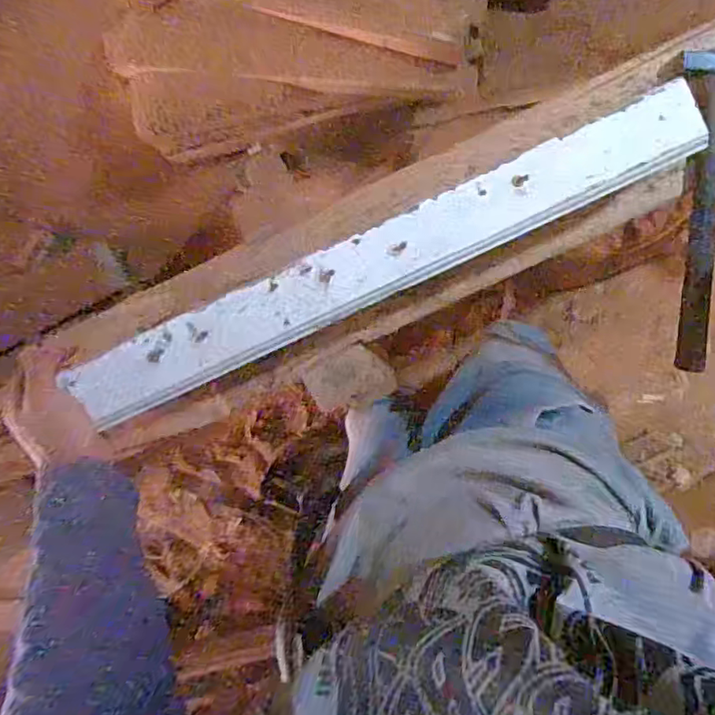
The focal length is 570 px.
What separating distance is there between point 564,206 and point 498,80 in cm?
63.8

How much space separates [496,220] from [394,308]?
0.18 meters

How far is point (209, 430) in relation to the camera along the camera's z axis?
0.60 meters

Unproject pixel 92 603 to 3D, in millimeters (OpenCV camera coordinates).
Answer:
(-200, 183, 522)

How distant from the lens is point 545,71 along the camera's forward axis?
0.97 metres

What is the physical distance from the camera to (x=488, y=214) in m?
0.43

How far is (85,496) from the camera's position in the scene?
1.761 ft

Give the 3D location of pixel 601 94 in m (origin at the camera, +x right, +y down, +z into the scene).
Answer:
(0.239, -0.259, 0.496)

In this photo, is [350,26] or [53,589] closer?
[53,589]

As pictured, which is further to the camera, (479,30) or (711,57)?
(479,30)

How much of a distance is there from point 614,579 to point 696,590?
0.196ft

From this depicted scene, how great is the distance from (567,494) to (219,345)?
0.29 meters

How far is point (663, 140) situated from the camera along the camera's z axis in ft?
1.30

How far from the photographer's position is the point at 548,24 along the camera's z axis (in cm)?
92.7

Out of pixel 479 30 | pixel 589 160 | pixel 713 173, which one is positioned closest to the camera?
pixel 589 160

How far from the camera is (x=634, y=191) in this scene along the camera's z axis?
20.10 inches

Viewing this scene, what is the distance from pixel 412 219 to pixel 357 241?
0.153ft

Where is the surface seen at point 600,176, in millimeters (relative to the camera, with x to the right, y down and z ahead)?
(194, -145, 415)

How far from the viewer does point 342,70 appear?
3.150 ft

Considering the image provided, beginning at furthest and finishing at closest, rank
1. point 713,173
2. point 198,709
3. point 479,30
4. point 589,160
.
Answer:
1. point 479,30
2. point 198,709
3. point 713,173
4. point 589,160

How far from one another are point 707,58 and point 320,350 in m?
0.46

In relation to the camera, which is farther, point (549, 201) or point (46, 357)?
point (46, 357)

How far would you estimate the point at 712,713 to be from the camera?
22.3cm
